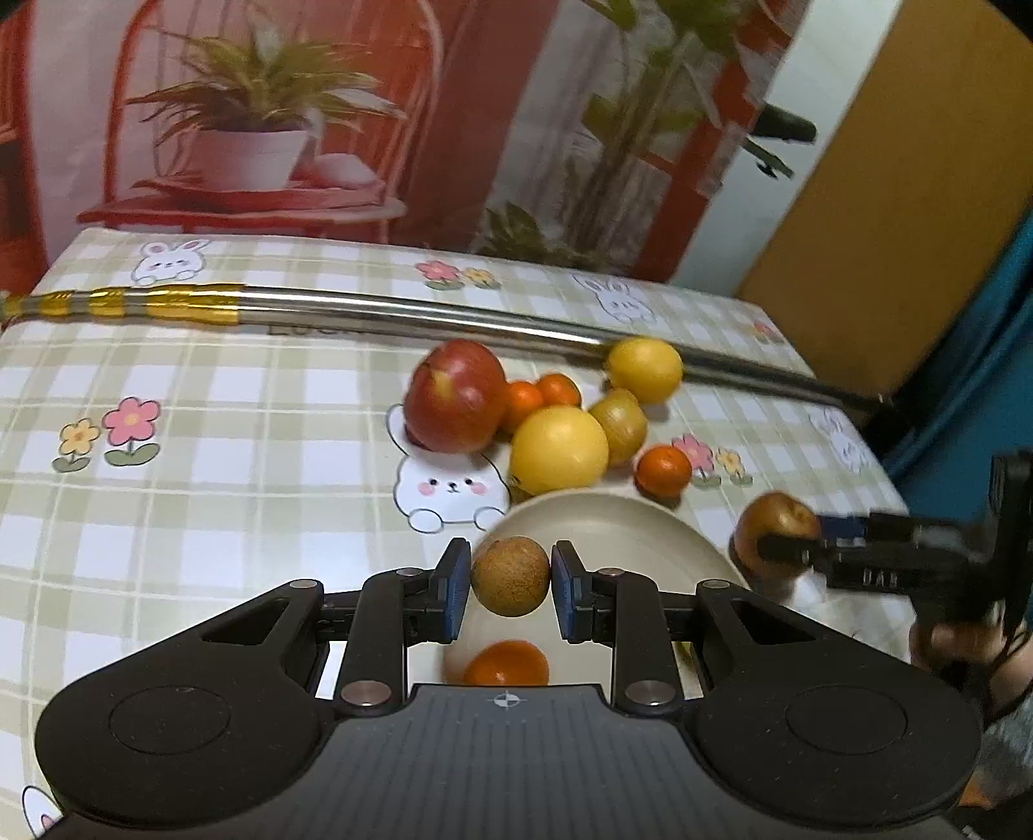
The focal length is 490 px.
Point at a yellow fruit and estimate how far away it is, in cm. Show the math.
Location: (561, 447)
Opposite edges: (510, 455), (606, 440)
Apparent size = √((606 − 510)² + (455 − 440)²) = 97 px
True size ≈ 5.8 cm
Depth = focal length × true size / apparent size = 490 × 5.8 / 97 = 29.3 cm
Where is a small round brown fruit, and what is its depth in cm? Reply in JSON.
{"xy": [511, 570], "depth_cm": 14.0}
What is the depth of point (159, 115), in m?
0.354
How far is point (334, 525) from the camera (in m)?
0.242
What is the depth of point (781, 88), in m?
0.816
